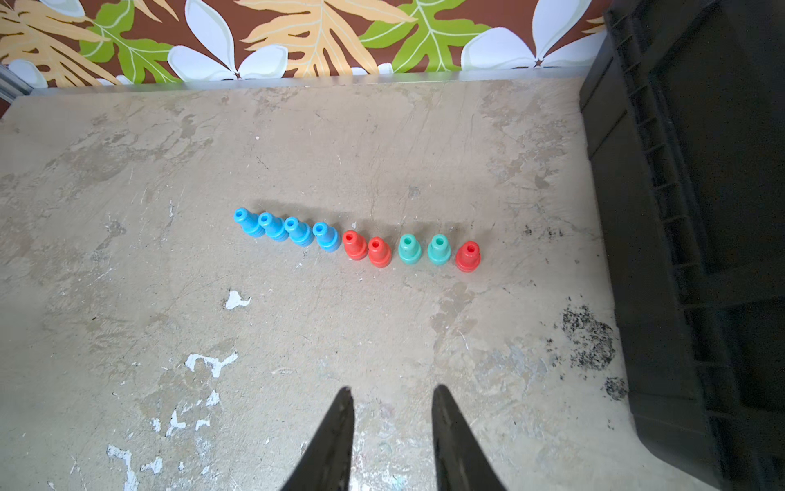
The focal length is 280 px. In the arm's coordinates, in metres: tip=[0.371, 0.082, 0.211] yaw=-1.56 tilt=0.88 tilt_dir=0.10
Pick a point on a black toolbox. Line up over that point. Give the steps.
Black toolbox: pixel (688, 212)
Where the gripper would land: (415, 384)
Offset right in the picture ≈ 0.197 m
Offset up in the picture ≈ 0.105 m
Picture right, in the arm's axes = (cos(yaw), sin(yaw)) = (cos(-1.56), sin(-1.56)) = (0.011, -1.000)
Picture up, in the arm's axes = (-sin(yaw), cos(yaw)) = (1.000, 0.011)
Move = offset right * picture right + offset up * picture up = 0.197 * (0.011, -1.000) + 0.105 * (1.000, 0.011) = (0.107, -0.196) m
Target = tip + move = (0.371, 0.082) + (0.107, -0.196) = (0.478, -0.114) m
Length of the move = sqrt(0.107^2 + (-0.196)^2) = 0.223 m
Lined up already (within 0.02 m)? 0.223 >= 0.02, so no
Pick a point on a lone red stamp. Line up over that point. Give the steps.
Lone red stamp: pixel (467, 256)
Where the gripper would land: (415, 384)
Offset right in the picture ≈ 0.057 m
Offset up in the picture ≈ 0.110 m
Picture right, in the arm's axes = (cos(yaw), sin(yaw)) = (cos(-1.56), sin(-1.56)) = (0.011, -1.000)
Picture up, in the arm's axes = (-sin(yaw), cos(yaw)) = (1.000, 0.011)
Move = offset right * picture right + offset up * picture up = 0.057 * (0.011, -1.000) + 0.110 * (1.000, 0.011) = (0.111, -0.056) m
Target = tip + move = (0.371, 0.082) + (0.111, -0.056) = (0.482, 0.026) m
Length of the move = sqrt(0.111^2 + (-0.056)^2) = 0.124 m
Lined up already (within 0.02 m)? 0.124 >= 0.02, so no
